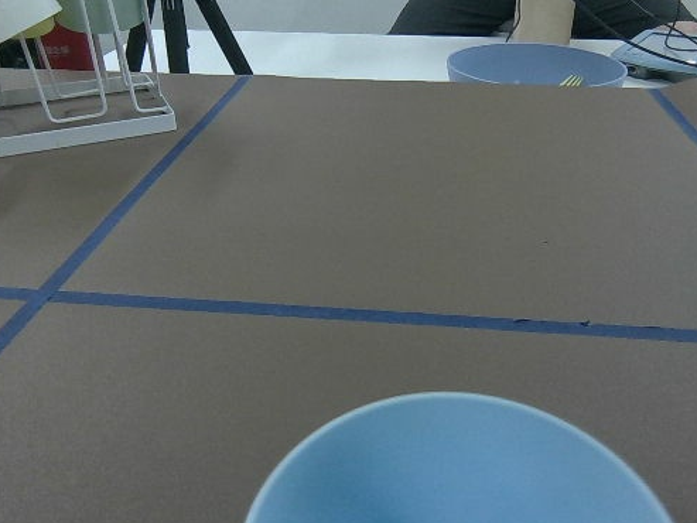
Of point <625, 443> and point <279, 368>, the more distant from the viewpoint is point <279, 368>.
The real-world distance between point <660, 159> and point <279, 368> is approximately 35 cm.
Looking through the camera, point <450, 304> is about 33 cm away.
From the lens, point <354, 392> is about 28 cm away.
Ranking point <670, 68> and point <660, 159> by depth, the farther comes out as point <670, 68>.
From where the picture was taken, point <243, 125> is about 55 cm away.
